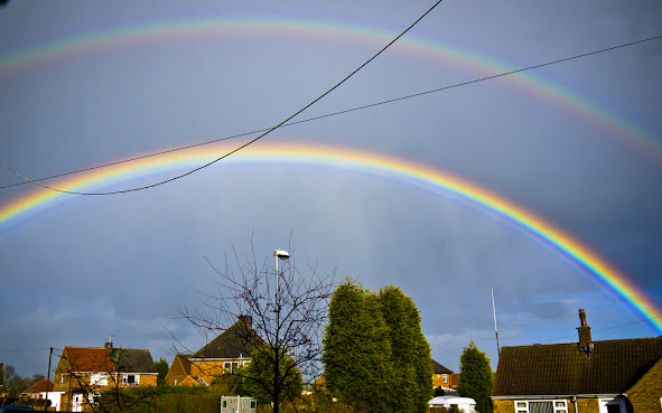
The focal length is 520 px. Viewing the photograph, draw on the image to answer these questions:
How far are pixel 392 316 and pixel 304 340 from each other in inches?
1166

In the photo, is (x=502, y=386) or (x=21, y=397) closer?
(x=502, y=386)

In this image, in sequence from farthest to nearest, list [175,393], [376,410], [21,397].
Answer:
[21,397] → [175,393] → [376,410]

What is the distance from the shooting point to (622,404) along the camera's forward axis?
28.1m

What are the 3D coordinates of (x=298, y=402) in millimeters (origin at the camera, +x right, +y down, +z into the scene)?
(-1112, 6746, 17696)

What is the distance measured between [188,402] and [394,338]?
16.0 metres

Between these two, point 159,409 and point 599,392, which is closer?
point 159,409

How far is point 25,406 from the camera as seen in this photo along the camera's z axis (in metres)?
32.8

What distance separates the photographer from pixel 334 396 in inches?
1205

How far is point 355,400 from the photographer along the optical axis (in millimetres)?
31200

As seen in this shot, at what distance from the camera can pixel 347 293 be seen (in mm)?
32466

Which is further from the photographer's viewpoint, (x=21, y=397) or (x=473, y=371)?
(x=21, y=397)

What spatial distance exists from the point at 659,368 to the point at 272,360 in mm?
25517

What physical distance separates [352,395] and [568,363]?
13.3m

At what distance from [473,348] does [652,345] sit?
21530 millimetres

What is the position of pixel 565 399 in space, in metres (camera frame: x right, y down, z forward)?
(13.33, 11.03, 29.69)

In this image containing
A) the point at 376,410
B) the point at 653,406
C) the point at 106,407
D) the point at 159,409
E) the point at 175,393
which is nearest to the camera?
the point at 106,407

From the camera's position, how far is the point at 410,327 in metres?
38.8

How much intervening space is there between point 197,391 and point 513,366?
25.7 m

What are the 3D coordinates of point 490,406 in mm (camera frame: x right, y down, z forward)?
(15101, 19133, 49371)

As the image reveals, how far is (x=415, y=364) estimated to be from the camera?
38.5m

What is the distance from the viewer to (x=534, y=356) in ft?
109

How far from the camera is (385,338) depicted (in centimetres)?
3401
